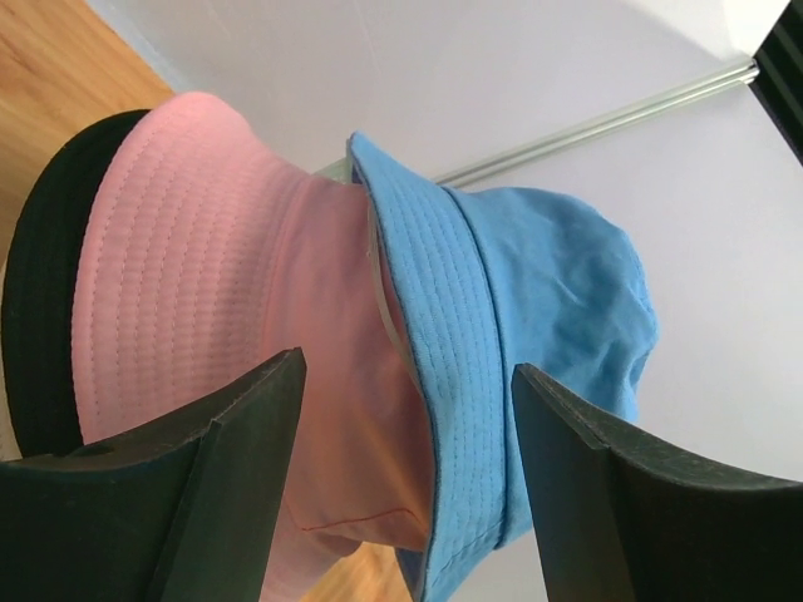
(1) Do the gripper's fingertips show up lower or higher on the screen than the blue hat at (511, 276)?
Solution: lower
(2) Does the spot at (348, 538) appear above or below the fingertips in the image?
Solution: below
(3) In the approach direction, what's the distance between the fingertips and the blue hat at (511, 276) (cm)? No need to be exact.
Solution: 6
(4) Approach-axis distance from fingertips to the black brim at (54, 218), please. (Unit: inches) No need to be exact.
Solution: 2
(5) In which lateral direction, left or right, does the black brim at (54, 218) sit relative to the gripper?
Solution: left
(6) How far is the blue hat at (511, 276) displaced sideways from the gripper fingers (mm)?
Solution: right by 42
